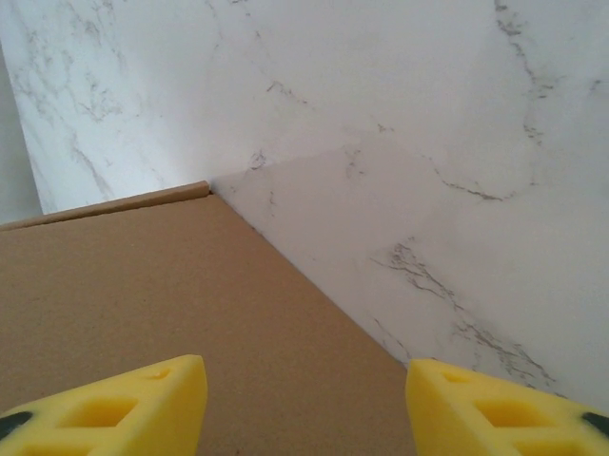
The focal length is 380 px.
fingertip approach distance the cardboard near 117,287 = 5cm
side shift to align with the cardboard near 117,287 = Left: 7cm
